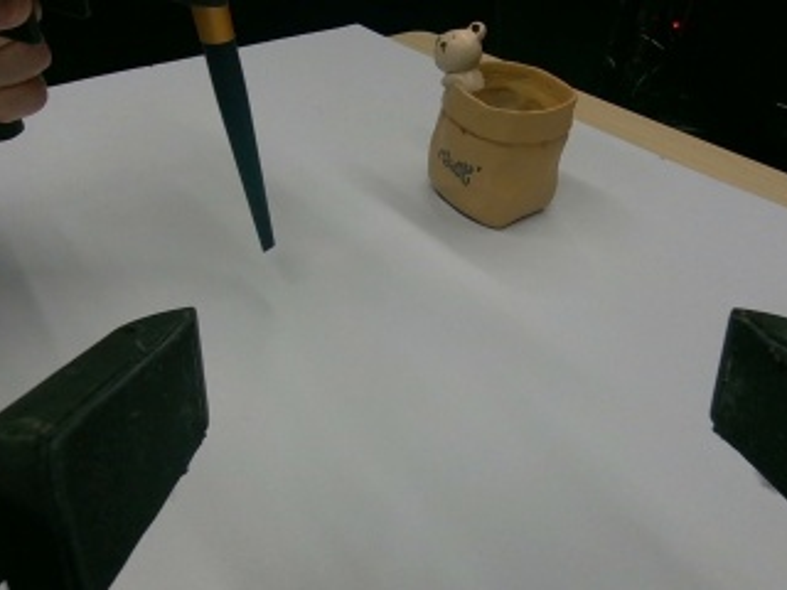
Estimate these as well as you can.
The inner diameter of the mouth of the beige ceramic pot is 7 cm.
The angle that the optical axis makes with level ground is 43°.
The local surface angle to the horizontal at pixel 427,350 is 0°.
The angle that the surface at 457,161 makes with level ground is 87°.
